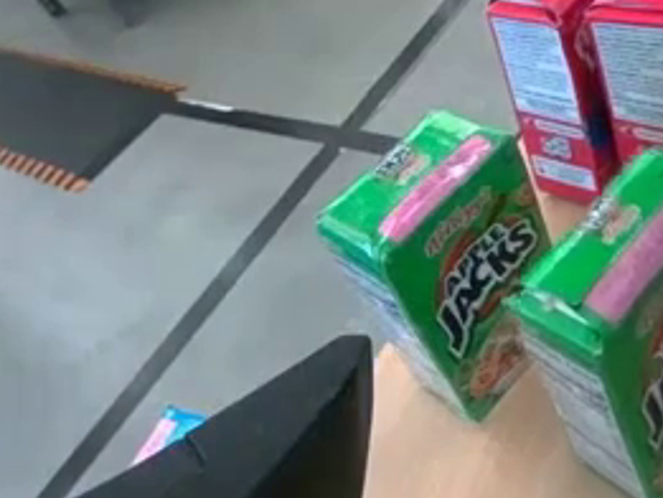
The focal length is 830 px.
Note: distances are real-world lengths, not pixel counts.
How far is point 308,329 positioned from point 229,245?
1.425ft

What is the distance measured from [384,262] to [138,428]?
177.1 centimetres

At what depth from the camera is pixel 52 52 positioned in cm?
359.8

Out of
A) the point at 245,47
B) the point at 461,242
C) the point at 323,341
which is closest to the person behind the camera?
the point at 461,242

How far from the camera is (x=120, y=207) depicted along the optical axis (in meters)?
2.612

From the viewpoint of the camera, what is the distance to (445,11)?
102.81 inches

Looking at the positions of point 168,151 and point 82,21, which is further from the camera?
point 82,21

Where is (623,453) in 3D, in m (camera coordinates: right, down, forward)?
(0.101, 0.071, 0.273)

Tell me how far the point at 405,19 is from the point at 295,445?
107.64 inches

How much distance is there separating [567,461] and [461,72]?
6.998 feet

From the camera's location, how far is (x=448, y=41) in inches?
98.08

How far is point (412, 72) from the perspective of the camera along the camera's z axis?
96.89 inches

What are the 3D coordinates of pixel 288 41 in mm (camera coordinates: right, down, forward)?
(-137, -711, 2879)

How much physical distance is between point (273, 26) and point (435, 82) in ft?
2.820

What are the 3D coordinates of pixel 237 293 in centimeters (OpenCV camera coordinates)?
(-22.2, 11.0, 212.8)

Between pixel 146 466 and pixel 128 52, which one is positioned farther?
pixel 128 52

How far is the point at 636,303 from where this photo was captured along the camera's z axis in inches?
9.20

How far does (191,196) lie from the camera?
249.6 cm

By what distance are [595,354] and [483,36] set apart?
2.336 m

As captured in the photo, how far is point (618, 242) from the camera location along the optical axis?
0.797 feet

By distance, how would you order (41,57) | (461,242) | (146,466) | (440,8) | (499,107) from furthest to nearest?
1. (41,57)
2. (440,8)
3. (499,107)
4. (461,242)
5. (146,466)

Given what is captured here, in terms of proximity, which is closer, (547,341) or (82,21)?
(547,341)

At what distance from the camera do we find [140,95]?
304.0 centimetres
